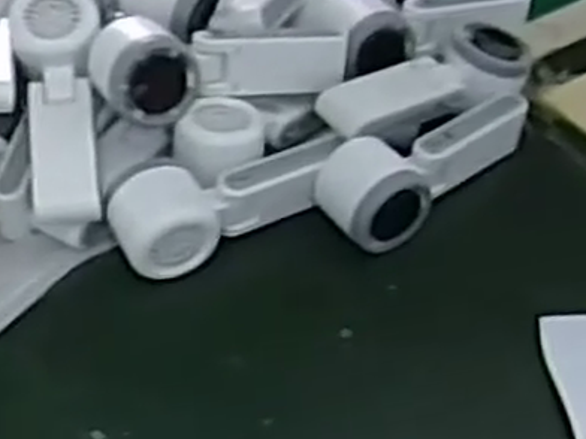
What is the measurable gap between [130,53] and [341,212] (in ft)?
0.530

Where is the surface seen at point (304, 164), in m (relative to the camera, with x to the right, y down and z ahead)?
(0.007, -0.033, 0.702)

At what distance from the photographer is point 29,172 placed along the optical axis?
0.702m

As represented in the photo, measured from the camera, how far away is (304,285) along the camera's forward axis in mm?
704

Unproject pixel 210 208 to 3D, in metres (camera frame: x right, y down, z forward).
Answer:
(-0.050, -0.007, 0.688)

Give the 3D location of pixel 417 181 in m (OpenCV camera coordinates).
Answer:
(0.077, -0.023, 0.705)

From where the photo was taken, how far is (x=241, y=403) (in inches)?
24.72

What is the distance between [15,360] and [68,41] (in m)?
0.210

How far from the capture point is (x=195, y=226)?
2.243ft

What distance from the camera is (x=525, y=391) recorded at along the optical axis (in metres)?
0.649

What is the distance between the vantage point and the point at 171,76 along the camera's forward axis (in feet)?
2.320

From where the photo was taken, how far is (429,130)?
0.762m

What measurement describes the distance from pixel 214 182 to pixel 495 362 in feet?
0.660

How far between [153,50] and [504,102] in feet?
0.794

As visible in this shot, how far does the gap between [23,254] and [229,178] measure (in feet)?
0.456

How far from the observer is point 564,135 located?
0.815 meters

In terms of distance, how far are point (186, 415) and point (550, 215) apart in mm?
294

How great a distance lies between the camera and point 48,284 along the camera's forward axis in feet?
2.269
